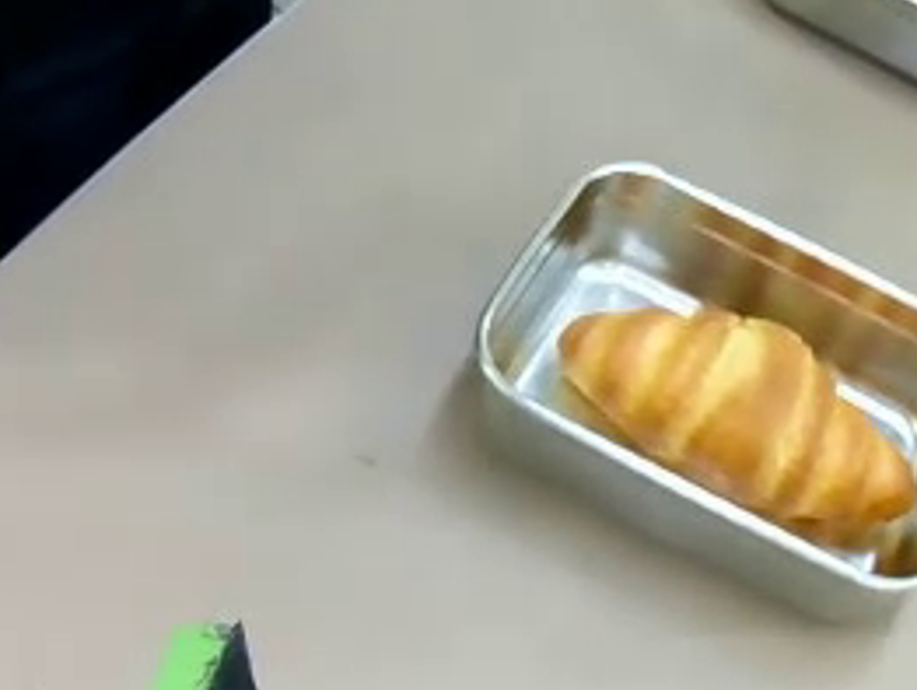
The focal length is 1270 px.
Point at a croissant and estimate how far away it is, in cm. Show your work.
Position in the image: (722, 394)
Opposite edges: (579, 319), (913, 496)
Size in pixels = √((913 - 579)² + (496 - 319)²) = 378 px
Physical size ≈ 14.4 cm
Depth = focal length · physical size / size in pixels = 1270 · 14.4 / 378 = 48.4 cm
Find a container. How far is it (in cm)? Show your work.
Position in the image: (635, 236)
Opposite edges: (666, 542), (813, 248)
Size in pixels = √((813 - 666)² + (542 - 248)²) = 329 px
Physical size ≈ 12.7 cm
Depth = focal length · physical size / size in pixels = 1270 · 12.7 / 329 = 49.0 cm
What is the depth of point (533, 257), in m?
0.468
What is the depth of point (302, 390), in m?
0.469
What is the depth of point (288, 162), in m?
0.534
